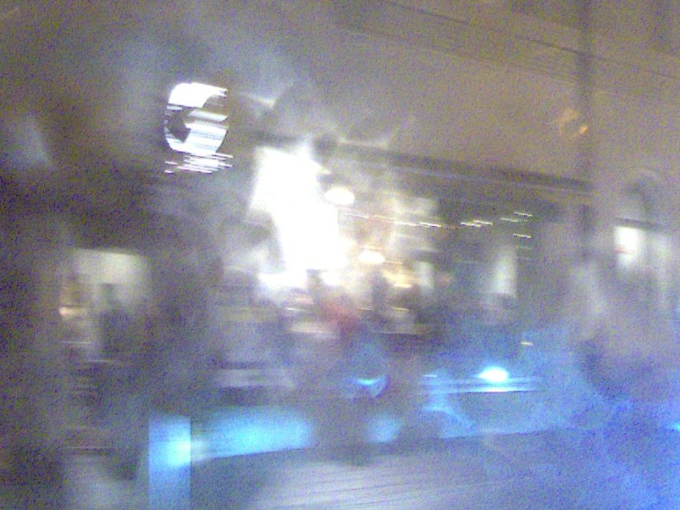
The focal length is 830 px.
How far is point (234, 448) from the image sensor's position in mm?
8652

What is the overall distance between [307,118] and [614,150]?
5.64m

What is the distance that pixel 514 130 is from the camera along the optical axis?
38.9 feet

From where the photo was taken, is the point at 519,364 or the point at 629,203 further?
the point at 629,203

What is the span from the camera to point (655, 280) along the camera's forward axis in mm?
14044

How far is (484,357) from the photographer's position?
482 inches

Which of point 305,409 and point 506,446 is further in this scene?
point 506,446

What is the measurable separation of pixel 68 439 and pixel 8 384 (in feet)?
4.52

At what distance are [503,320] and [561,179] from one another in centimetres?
201

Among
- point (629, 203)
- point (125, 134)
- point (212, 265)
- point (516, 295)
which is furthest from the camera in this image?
point (629, 203)

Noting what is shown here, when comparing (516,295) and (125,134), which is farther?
(516,295)

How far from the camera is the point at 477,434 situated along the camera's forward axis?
1088 centimetres

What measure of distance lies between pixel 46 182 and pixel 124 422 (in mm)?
2710

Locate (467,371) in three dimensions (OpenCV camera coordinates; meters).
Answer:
(1.60, 1.46, 11.14)

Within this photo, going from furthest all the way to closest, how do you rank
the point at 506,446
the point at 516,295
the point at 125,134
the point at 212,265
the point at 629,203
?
the point at 629,203, the point at 516,295, the point at 506,446, the point at 212,265, the point at 125,134

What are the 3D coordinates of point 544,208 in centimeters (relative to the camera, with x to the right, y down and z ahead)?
(274, -59, 1216)

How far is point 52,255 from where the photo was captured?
345 inches

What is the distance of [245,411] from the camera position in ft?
28.7

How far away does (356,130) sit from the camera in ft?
33.0

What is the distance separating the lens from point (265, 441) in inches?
351

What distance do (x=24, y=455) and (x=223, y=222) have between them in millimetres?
3169

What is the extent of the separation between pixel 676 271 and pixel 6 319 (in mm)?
10365

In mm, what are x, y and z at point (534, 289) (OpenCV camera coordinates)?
(2611, 474, 12026)
